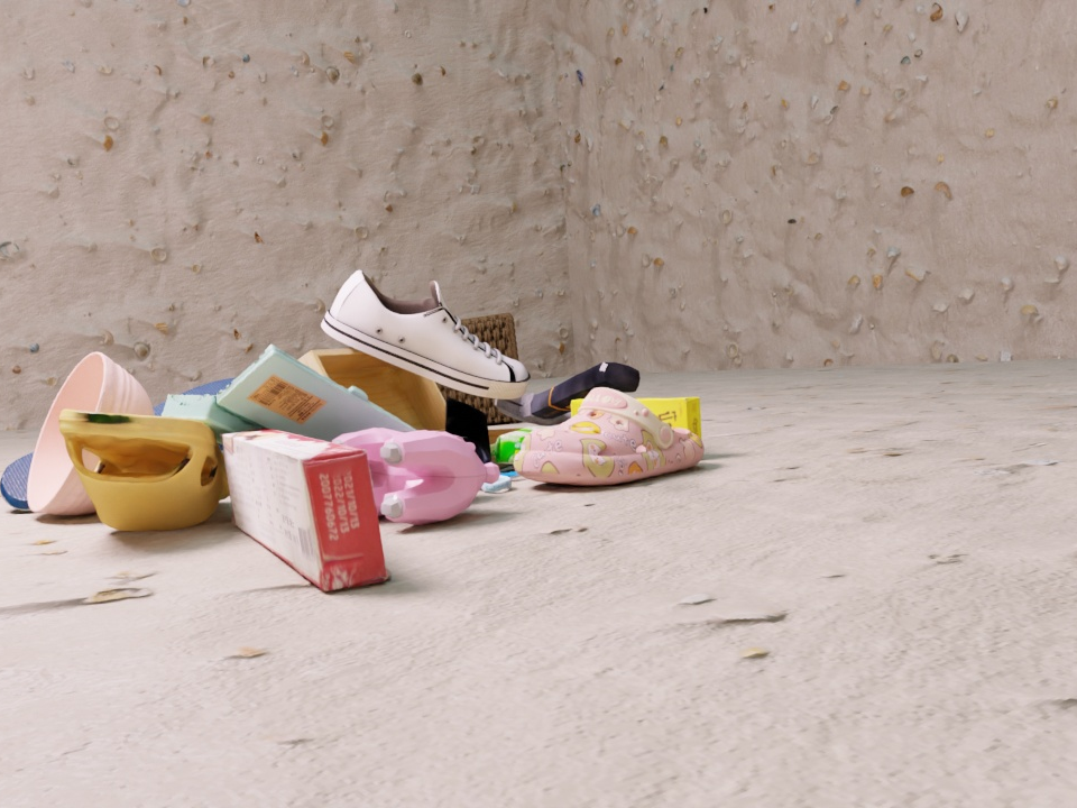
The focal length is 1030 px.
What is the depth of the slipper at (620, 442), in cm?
90.1
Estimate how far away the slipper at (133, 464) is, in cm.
81.2
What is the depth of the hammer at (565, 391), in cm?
119.2
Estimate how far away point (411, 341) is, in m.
1.116
